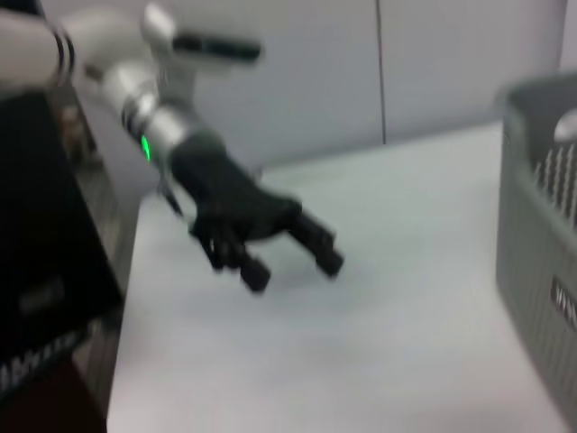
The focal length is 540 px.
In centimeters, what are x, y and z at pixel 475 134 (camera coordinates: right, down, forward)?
(24.4, -11.3, 73.6)

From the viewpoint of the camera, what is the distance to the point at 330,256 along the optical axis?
0.422m

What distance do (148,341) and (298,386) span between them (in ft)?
0.512

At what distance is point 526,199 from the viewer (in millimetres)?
385

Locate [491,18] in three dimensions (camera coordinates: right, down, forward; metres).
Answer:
(0.263, -0.266, 0.732)

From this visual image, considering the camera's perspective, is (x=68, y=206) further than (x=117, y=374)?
Yes

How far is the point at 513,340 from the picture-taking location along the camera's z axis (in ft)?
1.501

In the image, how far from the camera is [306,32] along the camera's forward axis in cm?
71.2

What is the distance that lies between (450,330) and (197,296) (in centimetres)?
24.7

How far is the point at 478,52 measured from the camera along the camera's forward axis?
29.86 inches

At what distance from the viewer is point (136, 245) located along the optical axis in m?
0.643

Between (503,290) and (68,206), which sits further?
(68,206)

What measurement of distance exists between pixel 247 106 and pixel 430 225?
12.52 inches

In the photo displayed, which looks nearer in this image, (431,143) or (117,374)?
(117,374)

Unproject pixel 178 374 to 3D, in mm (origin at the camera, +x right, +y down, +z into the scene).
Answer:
(-99, 135, 476)

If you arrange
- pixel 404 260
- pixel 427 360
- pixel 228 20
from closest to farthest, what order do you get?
1. pixel 427 360
2. pixel 404 260
3. pixel 228 20

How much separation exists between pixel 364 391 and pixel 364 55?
471mm

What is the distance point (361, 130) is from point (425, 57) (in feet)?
0.435

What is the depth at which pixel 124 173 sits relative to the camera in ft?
2.640

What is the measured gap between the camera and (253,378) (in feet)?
1.514

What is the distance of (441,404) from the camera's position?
0.418m

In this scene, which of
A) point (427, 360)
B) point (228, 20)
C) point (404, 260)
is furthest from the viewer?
point (228, 20)

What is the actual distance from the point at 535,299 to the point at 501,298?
0.291ft
